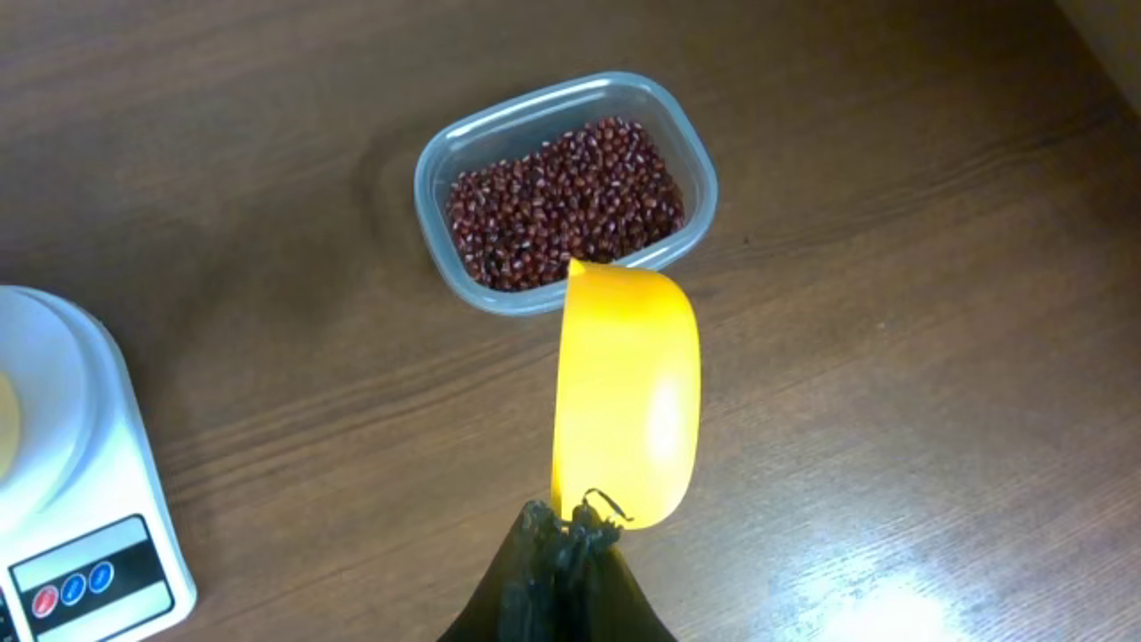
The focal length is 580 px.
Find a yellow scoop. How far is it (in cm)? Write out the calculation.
Pixel: (628, 407)
Opposite edges: (622, 506), (636, 269)
Span in pixels = sqrt((636 - 622)^2 + (506 - 269)^2) = 237 px
Actual span ≈ 4.3 cm
Distance = focal length * actual span / span in pixels = 580 * 4.3 / 237 = 10.5 cm
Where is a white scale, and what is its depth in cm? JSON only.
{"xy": [97, 585], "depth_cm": 30.3}
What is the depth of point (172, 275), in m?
0.37
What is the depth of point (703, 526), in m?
0.35
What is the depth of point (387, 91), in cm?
41.1
